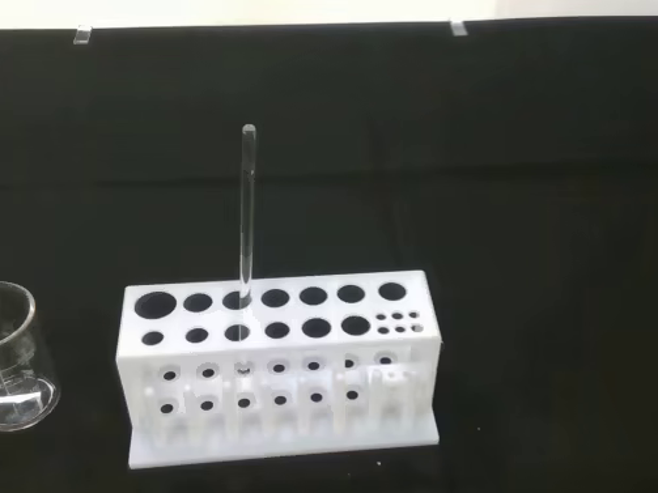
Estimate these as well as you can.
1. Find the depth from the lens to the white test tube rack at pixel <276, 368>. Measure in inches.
23.3 inches
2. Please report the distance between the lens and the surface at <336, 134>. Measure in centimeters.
91.1 centimeters
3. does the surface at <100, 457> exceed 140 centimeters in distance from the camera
Nope
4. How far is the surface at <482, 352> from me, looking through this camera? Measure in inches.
26.5 inches
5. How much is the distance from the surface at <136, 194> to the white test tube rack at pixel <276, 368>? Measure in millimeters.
314 millimeters
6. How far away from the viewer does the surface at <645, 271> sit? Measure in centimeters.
75.4 centimeters
